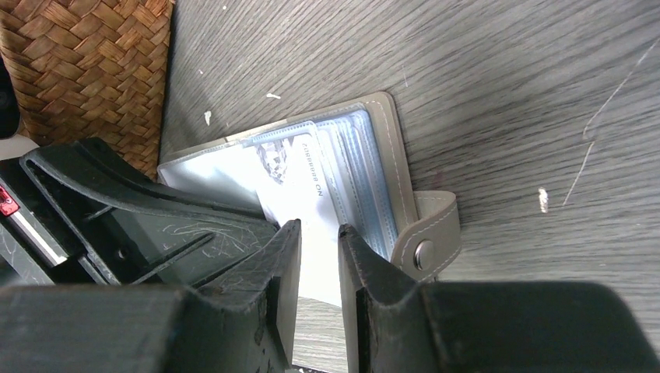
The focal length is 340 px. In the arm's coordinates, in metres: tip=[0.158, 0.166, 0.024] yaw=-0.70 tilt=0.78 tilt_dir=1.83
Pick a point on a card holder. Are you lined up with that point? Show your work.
Card holder: pixel (425, 227)
Spot straight below the gripper: (330, 223)
Gap right in the picture ≈ 0.047 m
Gap up in the picture ≈ 0.022 m
Picture right, in the arm's axes = (cos(yaw), sin(yaw)) = (cos(-0.70), sin(-0.70)) = (0.765, -0.644)
Picture up, in the arm's axes = (-sin(yaw), cos(yaw)) = (0.644, 0.765)
Move = gap right × picture right + gap up × picture up = 0.047 × (0.765, -0.644) + 0.022 × (0.644, 0.765) = (0.050, -0.013) m
New position = tip + move = (0.158, 0.166) + (0.050, -0.013) = (0.208, 0.153) m
Distance to move = √(0.050² + (-0.013)²) = 0.052 m
Lined up (within 0.02 m)? 0.052 ≥ 0.02, so no
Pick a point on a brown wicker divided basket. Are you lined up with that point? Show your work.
Brown wicker divided basket: pixel (83, 47)
Spot straight below the gripper: (330, 223)
Gap right in the picture ≈ -0.127 m
Gap up in the picture ≈ 0.073 m
Picture right, in the arm's axes = (cos(yaw), sin(yaw)) = (cos(-0.70), sin(-0.70)) = (0.765, -0.644)
Picture up, in the arm's axes = (-sin(yaw), cos(yaw)) = (0.644, 0.765)
Move = gap right × picture right + gap up × picture up = -0.127 × (0.765, -0.644) + 0.073 × (0.644, 0.765) = (-0.050, 0.138) m
New position = tip + move = (0.158, 0.166) + (-0.050, 0.138) = (0.108, 0.304) m
Distance to move = √((-0.050)² + 0.138²) = 0.147 m
Lined up (within 0.02 m)? 0.147 ≥ 0.02, so no
